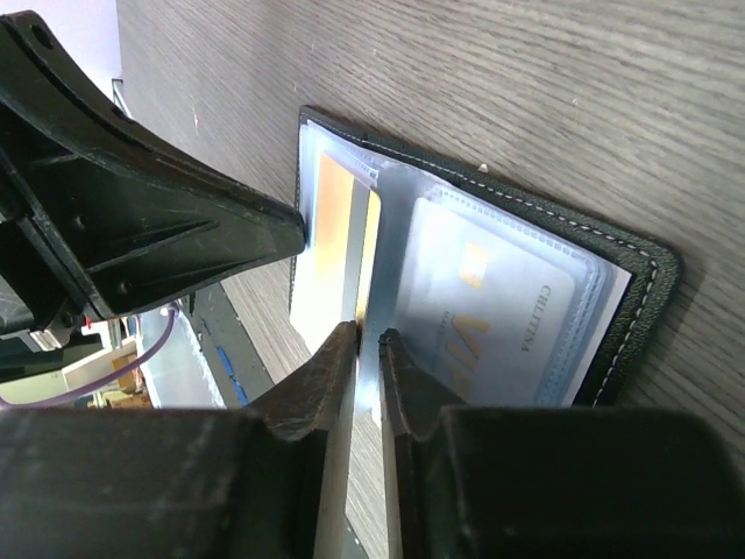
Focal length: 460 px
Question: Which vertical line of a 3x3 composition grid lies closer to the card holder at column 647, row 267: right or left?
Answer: right

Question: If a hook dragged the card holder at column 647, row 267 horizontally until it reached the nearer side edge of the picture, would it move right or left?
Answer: right

